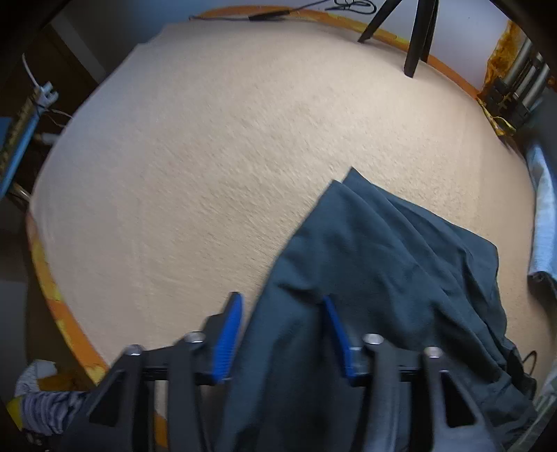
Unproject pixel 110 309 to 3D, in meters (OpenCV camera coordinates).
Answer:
(-0.145, 0.060, 0.133)

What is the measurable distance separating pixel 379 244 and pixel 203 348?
11.7 cm

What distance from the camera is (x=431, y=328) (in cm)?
11.3

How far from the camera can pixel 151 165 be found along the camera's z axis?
15.5cm

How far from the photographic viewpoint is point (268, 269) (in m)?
0.135

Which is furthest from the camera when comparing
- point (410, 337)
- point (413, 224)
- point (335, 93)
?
point (335, 93)

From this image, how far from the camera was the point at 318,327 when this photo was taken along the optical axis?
0.406 ft

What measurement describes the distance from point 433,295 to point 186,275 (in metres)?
0.173

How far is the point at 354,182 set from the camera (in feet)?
0.466

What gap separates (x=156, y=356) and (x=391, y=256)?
14.0 centimetres

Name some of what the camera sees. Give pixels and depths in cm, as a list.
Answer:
- pants (375, 265): 12.6 cm

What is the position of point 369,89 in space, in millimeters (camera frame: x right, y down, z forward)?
(90, -150, 161)

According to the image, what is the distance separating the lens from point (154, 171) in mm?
154

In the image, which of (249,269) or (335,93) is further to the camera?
(335,93)

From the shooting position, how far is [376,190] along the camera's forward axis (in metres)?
0.138

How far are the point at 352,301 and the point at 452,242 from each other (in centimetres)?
9.6

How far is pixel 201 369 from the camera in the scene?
6.0 cm

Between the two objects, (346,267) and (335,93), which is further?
(335,93)
